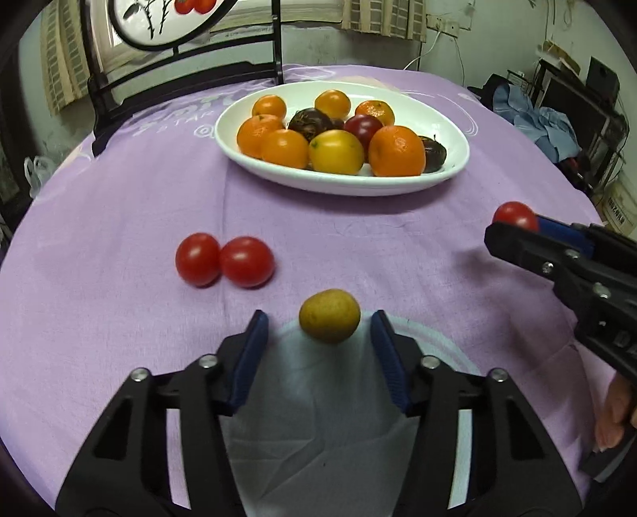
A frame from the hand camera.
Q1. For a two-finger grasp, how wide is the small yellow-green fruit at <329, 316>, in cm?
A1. around 2.7 centimetres

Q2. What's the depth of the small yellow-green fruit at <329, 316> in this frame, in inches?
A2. around 4.2 inches

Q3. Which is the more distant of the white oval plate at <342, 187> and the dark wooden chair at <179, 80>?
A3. the dark wooden chair

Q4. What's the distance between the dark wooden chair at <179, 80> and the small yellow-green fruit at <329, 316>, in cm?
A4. around 44.2 centimetres

